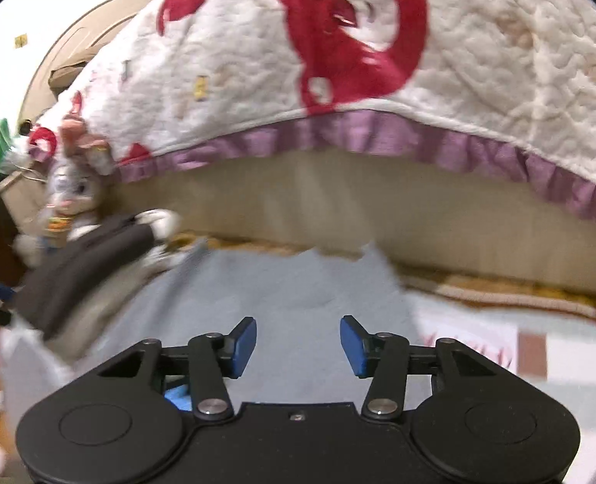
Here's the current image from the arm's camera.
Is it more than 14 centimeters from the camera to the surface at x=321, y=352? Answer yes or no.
Yes

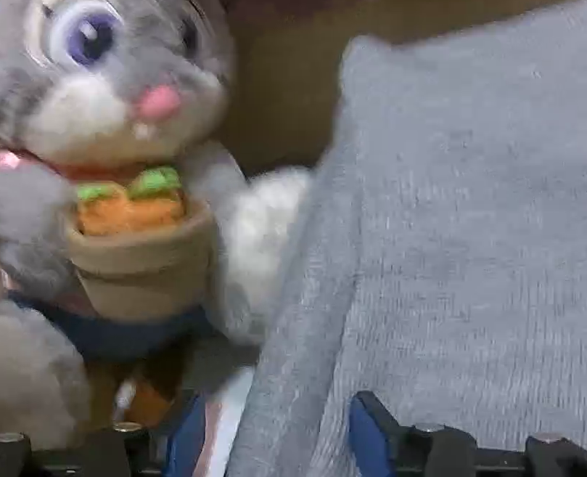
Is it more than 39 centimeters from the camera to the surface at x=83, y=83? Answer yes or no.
No

